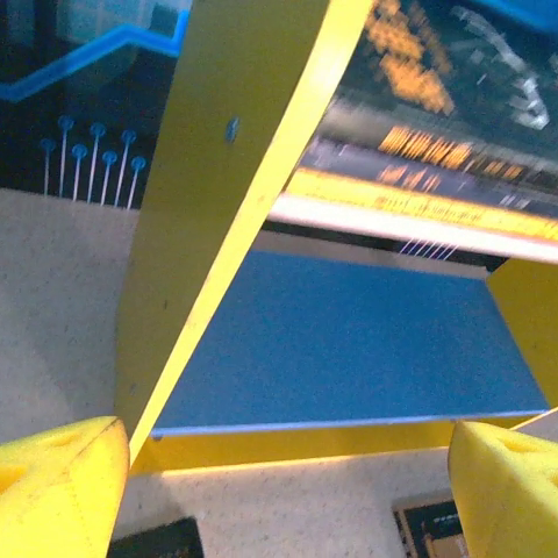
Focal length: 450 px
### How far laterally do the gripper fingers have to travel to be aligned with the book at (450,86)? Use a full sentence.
I need to move sideways to line up with the book at (450,86), and the move is 0.065m to the right.

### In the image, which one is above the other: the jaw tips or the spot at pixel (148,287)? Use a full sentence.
The spot at pixel (148,287) appears above the jaw tips in the image.

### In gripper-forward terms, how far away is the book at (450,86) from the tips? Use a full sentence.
To be level with the book at (450,86), the gripper must still advance 0.131m.

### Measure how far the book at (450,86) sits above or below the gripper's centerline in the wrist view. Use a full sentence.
In the gripper frame, the vertical correction needed to align with the book at (450,86) is 0.059m up.

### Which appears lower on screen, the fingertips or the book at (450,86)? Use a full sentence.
In the photo, the fingertips appear lower than the book at (450,86).

